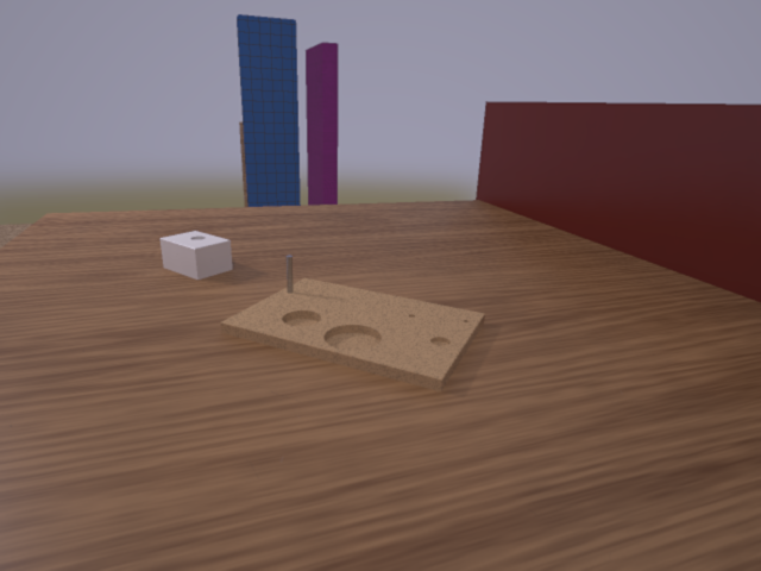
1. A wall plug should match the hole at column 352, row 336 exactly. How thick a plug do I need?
45 mm
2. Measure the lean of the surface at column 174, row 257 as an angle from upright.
0 degrees
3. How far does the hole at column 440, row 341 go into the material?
4 mm
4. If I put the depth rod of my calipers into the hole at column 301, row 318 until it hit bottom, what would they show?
8 mm
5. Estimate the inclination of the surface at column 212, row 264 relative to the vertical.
0 degrees
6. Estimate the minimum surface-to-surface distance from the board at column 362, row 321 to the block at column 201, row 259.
99 mm
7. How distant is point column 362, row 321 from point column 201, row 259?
209 mm
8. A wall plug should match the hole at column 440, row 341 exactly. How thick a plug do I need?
15 mm
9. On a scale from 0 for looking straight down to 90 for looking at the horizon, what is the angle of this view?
70 degrees
